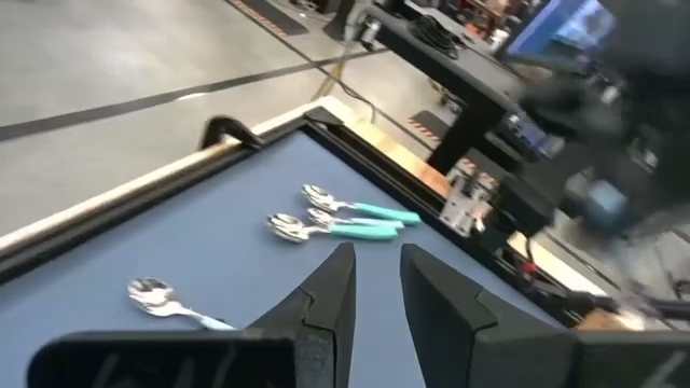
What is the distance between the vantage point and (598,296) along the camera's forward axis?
0.52 metres

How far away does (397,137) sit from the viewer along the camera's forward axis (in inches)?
104.26

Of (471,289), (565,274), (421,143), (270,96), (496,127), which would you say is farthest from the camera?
(421,143)

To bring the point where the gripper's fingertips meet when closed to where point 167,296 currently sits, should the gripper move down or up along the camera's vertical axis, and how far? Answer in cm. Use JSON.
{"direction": "down", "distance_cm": 7.2}

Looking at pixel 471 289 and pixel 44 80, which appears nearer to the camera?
pixel 471 289

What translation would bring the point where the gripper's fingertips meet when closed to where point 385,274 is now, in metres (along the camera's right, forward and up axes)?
(0.039, 0.350, -0.082)

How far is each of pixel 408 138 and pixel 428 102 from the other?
95.6cm

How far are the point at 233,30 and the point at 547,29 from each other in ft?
8.90

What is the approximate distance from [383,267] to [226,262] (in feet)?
0.66

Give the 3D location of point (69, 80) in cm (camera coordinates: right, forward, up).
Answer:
(-134.7, 167.1, 56.6)

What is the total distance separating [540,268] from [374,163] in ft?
1.11

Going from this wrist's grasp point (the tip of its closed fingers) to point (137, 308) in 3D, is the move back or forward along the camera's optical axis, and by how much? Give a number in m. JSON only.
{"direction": "forward", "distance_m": 0.193}

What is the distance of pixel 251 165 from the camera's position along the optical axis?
49.4cm

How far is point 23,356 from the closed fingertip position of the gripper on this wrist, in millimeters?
297

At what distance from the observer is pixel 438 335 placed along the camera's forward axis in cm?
7.2

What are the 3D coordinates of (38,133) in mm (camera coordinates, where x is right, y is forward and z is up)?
(-1244, 1388, 258)

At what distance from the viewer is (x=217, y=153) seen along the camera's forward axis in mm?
461

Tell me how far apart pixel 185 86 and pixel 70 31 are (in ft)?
2.21

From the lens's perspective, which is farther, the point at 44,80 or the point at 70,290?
the point at 44,80

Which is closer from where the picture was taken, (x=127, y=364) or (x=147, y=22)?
(x=127, y=364)

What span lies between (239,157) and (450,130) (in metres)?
0.61

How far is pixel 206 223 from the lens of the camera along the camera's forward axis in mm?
394

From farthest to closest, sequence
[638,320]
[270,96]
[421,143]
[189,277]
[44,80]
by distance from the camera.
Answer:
[421,143] > [270,96] > [44,80] > [638,320] > [189,277]

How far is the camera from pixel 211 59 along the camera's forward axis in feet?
7.75

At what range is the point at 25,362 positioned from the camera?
0.25m

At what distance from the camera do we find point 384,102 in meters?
3.01

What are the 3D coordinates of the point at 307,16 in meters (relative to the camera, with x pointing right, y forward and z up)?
(-0.439, 3.807, 1.979)
